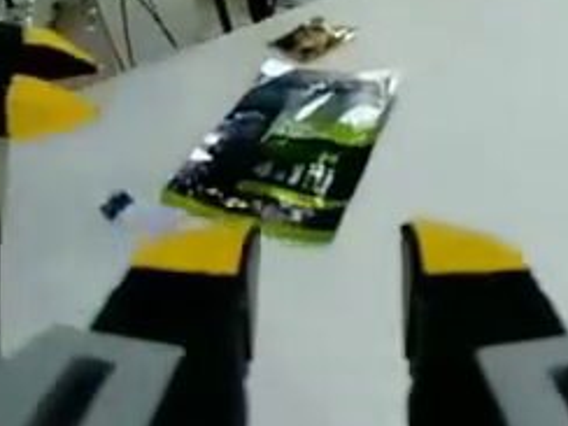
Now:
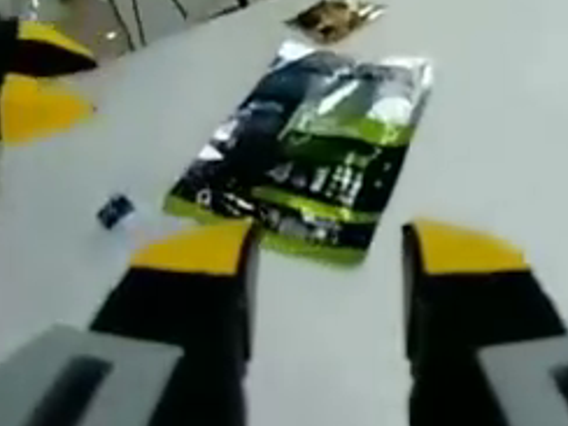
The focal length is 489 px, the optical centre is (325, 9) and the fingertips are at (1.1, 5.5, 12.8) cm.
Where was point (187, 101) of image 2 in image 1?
[179, 110]
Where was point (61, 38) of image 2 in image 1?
[65, 44]
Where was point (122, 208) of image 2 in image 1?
[122, 202]
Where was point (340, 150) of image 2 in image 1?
[314, 150]
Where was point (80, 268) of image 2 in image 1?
[82, 264]
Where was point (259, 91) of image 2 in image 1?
[244, 103]
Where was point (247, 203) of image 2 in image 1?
[233, 195]
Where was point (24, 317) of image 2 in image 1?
[29, 315]
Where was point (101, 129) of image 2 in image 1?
[103, 130]
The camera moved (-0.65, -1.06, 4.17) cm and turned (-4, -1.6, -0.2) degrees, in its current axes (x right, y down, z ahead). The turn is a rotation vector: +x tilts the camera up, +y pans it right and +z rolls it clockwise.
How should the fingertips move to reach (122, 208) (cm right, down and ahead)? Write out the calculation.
Match in image 1: (122, 202)
Lens distortion: noticeable, but triangulation still works here
With the camera's turn undone = (122, 202) rotated by (4, 1.6, 0.2) degrees = (142, 161)
Shift in y = 161 - 208 = -47 px
Pixels from centre = 161 - 9 = 152 px
Depth = (focal length * move down - pixels from centre * move ahead) / shift = (489 * (-1.06) - 152 * 4.17) / (-47) = (-518.34 - 633.84) / (-47) = -1152.18 / (-47) = 24.5 cm
Right of the camera ~ -11.6 cm
Down from the camera ~ 11.4 cm
From the fingertips = (right, down, depth) - fingertips = (-11.6, 11.4, 24.5) - (1.1, 5.5, 12.8) = (-12.7, 5.9, 11.7) cm
Would closing now pinch that exact spot? no
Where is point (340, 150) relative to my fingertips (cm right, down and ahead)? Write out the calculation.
Match in image 1: (314, 150)
Lens distortion: small
With the camera's turn undone = (314, 150) rotated by (4, 1.6, 0.2) degrees = (327, 114)
Shift in y = 114 - 150 = -36 px
Pixels from centre = 114 - 9 = 105 px
Depth = (focal length * move down - pixels from centre * move ahead) / shift = (489 * (-1.06) - 105 * 4.17) / (-36) = (-518.34 - 437.85) / (-36) = -956.19 / (-36) = 26.6 cm
Right of the camera ~ 0.8 cm
Down from the camera ~ 7.9 cm
From the fingertips = (right, down, depth) - fingertips = (0.8, 7.9, 26.6) - (1.1, 5.5, 12.8) = (-0.3, 2.4, 13.8) cm
Would closing now pinch that exact spot? no
